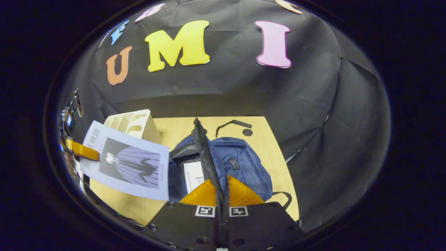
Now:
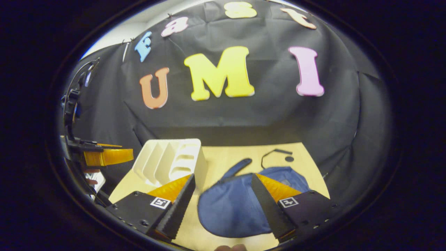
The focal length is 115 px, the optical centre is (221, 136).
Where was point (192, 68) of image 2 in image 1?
[151, 42]
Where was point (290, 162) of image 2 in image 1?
[247, 136]
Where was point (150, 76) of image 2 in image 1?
[115, 55]
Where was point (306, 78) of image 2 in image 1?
[269, 48]
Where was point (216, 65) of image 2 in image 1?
[173, 38]
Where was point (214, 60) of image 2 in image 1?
[172, 34]
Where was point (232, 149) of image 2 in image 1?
[187, 120]
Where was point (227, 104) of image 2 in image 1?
[181, 73]
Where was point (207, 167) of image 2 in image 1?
[160, 138]
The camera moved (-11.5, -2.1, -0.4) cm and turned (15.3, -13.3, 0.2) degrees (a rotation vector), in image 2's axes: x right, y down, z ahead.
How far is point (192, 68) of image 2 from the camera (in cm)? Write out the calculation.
In image 1: (151, 42)
Lens distortion: too large to triangulate
Depth by eye ≈ 52.9 cm
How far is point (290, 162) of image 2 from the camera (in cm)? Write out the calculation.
In image 1: (247, 136)
Lens distortion: too large to triangulate
Depth by eye ≈ 52.0 cm
